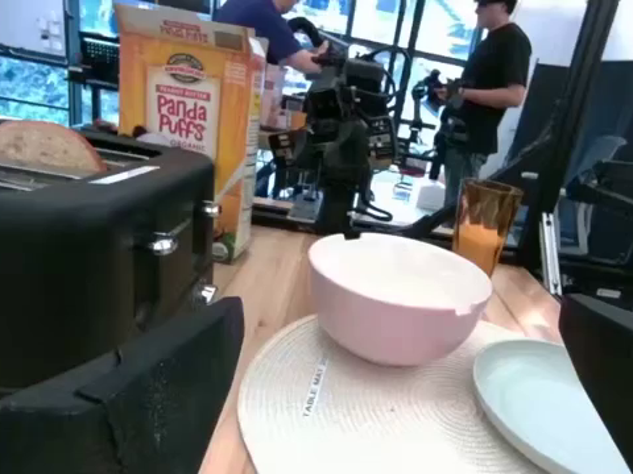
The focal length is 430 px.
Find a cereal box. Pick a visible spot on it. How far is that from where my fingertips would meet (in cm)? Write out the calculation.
Where the fingertips would meet: pixel (403, 316), depth ≈ 11.0 cm
Cereal box: pixel (191, 58), depth ≈ 47.1 cm
Forward = object depth - fingertip depth = 47.1 - 11.0 = 36.1 cm
Right of the fingertips ≈ -20.1 cm
Down from the fingertips ≈ -22.3 cm
Distance = √(forward² + right² + down²) = √(36.1² + (-20.1)² + (-22.3)²) = 47.0 cm
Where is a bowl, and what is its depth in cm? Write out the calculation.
Location: (379, 320)
Edge pixels: (311, 280), (476, 321)
Size in the image = √((476 - 311)² + (321 - 280)²) = 170 px
True size ≈ 15.1 cm
Depth = focal length · true size / size in the image = 430 · 15.1 / 170 = 38.2 cm
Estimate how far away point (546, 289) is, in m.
0.72
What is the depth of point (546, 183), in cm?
76.0
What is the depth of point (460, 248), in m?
0.63
